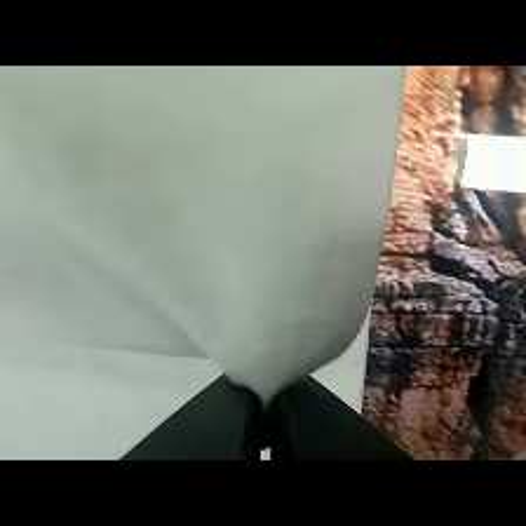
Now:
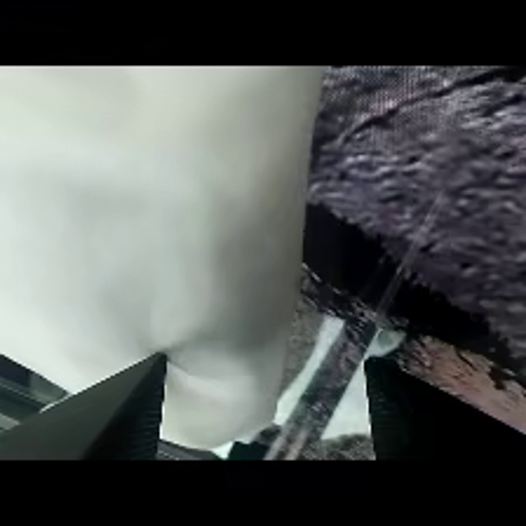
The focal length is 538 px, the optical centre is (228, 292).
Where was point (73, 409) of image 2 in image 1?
on the gripper
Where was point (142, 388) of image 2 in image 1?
on the gripper
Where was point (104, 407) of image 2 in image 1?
on the gripper
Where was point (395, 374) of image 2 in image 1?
on the gripper
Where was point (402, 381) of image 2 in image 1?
on the gripper
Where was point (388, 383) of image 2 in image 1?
on the gripper
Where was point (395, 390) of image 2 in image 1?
on the gripper
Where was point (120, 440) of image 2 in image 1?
on the gripper
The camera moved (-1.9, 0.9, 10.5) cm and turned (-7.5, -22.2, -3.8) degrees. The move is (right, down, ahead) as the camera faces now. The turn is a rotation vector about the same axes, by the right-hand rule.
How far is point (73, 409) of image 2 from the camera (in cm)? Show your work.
Same point in image 1: it moves with the camera, so can't triangulate
Depth ≈ 12.5 cm
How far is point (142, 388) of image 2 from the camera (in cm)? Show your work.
Same point in image 1: it moves with the camera, so can't triangulate
Depth ≈ 14.4 cm
